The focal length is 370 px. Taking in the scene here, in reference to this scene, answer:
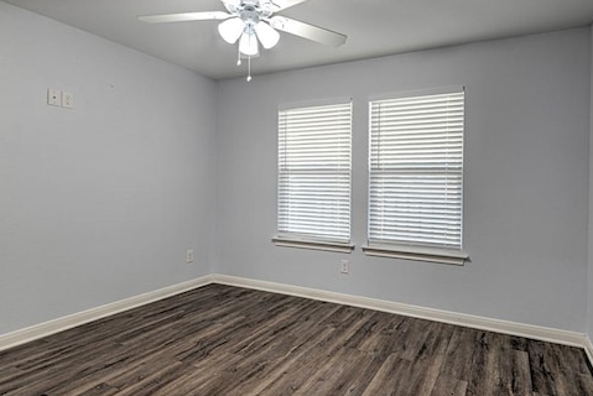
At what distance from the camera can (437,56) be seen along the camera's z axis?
321cm

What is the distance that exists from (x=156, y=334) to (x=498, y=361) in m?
2.63

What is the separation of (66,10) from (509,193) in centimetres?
375

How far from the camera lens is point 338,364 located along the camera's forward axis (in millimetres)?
2544

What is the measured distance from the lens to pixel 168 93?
13.3 feet

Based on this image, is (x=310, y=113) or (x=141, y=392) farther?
(x=310, y=113)

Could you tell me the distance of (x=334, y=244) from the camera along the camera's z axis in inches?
150

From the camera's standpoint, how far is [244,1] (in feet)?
6.65

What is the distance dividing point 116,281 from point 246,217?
1479 millimetres

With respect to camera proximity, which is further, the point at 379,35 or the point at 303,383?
the point at 379,35

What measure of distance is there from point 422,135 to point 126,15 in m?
2.62

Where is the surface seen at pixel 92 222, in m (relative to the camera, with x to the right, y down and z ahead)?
(-1.77, 0.21, 3.42)

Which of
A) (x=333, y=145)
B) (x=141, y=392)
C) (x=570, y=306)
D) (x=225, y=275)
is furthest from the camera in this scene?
(x=225, y=275)

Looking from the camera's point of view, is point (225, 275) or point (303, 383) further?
point (225, 275)

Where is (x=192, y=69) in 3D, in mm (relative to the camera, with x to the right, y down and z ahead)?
(-1150, -1450, 4239)

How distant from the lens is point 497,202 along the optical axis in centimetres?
297

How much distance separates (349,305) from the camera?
3.72m

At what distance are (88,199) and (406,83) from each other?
3.05m

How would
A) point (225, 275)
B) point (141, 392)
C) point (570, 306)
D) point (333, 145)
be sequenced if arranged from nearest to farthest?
point (141, 392) → point (570, 306) → point (333, 145) → point (225, 275)

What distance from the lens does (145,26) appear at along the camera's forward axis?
10.1 ft

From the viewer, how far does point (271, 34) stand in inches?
87.8

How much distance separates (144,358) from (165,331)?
47 centimetres

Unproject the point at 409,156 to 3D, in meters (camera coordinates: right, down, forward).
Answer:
(1.08, -0.40, 3.39)
